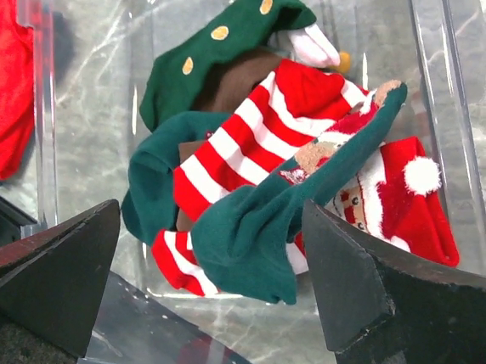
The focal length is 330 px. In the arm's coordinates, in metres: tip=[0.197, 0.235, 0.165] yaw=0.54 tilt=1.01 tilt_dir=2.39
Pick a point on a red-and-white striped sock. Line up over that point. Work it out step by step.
Red-and-white striped sock: pixel (231, 165)
Spot straight below the gripper: (247, 206)
Offset right in the picture ≈ -0.028 m
Offset up in the picture ≈ 0.029 m
Picture right, in the arm's axes = (cos(yaw), sin(yaw)) = (cos(0.54), sin(0.54)) = (0.858, 0.514)
Picture up, in the arm's axes = (-sin(yaw), cos(yaw)) = (-0.514, 0.858)
Move = offset right × picture right + offset up × picture up = -0.028 × (0.858, 0.514) + 0.029 × (-0.514, 0.858) = (-0.039, 0.010) m
New position = tip + move = (0.197, 0.235) + (-0.039, 0.010) = (0.158, 0.245) m
Distance to move = √((-0.039)² + 0.010²) = 0.040 m
Already lined up (within 0.02 m)? 0.040 ≥ 0.02, so no
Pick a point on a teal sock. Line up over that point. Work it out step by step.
Teal sock: pixel (282, 221)
Spot straight below the gripper: (247, 206)
Offset right in the picture ≈ 0.021 m
Offset up in the picture ≈ -0.008 m
Picture right, in the arm's axes = (cos(yaw), sin(yaw)) = (cos(0.54), sin(0.54)) = (0.858, 0.514)
Picture up, in the arm's axes = (-sin(yaw), cos(yaw)) = (-0.514, 0.858)
Move = offset right × picture right + offset up × picture up = 0.021 × (0.858, 0.514) + (-0.008) × (-0.514, 0.858) = (0.022, 0.004) m
New position = tip + move = (0.197, 0.235) + (0.022, 0.004) = (0.219, 0.239) m
Distance to move = √(0.022² + 0.004²) = 0.022 m
Already lined up (within 0.02 m)? 0.022 ≥ 0.02, so no
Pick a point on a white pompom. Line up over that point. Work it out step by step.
White pompom: pixel (422, 175)
Spot straight below the gripper: (247, 206)
Offset right in the picture ≈ 0.092 m
Offset up in the picture ≈ 0.017 m
Picture right, in the arm's axes = (cos(yaw), sin(yaw)) = (cos(0.54), sin(0.54)) = (0.858, 0.514)
Picture up, in the arm's axes = (-sin(yaw), cos(yaw)) = (-0.514, 0.858)
Move = offset right × picture right + offset up × picture up = 0.092 × (0.858, 0.514) + 0.017 × (-0.514, 0.858) = (0.070, 0.062) m
New position = tip + move = (0.197, 0.235) + (0.070, 0.062) = (0.267, 0.297) m
Distance to move = √(0.070² + 0.062²) = 0.094 m
Already lined up (within 0.02 m)? 0.094 ≥ 0.02, so no
